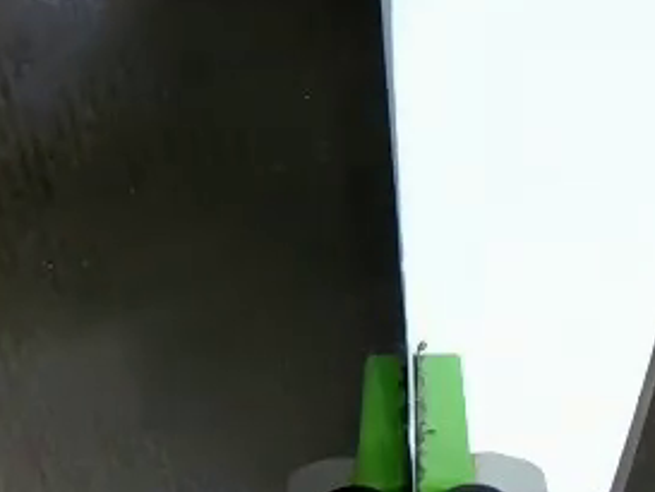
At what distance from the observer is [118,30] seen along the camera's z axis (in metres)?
0.15

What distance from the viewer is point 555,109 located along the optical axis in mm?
207

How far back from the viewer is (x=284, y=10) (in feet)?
0.55

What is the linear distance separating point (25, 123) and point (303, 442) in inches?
4.33

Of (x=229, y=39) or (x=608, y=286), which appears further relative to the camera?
(x=608, y=286)

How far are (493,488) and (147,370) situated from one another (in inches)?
3.96

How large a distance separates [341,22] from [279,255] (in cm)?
5.3

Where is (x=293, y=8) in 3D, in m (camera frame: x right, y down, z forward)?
(-0.007, -0.047, 0.168)

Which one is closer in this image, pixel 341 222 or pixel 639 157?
pixel 341 222

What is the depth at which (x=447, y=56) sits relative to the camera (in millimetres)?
187

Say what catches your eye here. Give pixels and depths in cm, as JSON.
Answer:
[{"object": "tray floor", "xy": [85, 34], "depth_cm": 15.2}]

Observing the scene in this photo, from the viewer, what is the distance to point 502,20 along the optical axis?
190 mm

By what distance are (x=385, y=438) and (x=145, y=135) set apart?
0.255 ft

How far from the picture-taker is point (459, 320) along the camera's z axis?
222mm

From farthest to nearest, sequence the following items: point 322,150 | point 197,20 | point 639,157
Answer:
1. point 639,157
2. point 322,150
3. point 197,20

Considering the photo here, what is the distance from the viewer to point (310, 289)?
201 millimetres

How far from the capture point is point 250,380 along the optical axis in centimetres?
20.4

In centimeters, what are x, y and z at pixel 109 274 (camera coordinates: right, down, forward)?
(-4.5, 0.6, 17.6)
